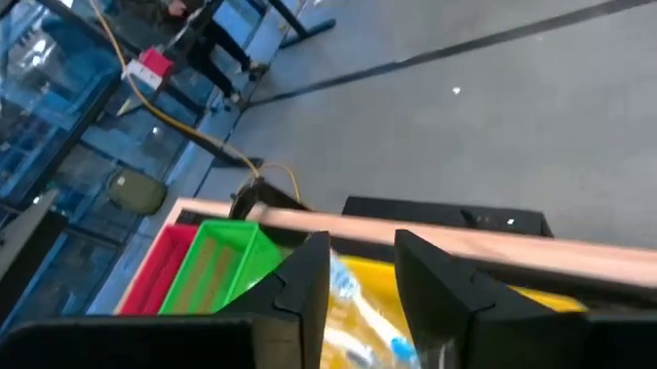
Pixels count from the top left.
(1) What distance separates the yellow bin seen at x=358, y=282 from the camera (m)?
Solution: Depth: 0.21 meters.
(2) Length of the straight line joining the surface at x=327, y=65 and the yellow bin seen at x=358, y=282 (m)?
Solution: It's about 2.45 meters.
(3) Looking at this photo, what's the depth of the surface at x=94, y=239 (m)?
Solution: Estimated at 3.02 meters.
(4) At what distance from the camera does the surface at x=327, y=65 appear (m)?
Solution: Estimated at 2.47 meters.
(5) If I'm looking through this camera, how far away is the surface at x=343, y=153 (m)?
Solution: 1.81 meters, roughly.
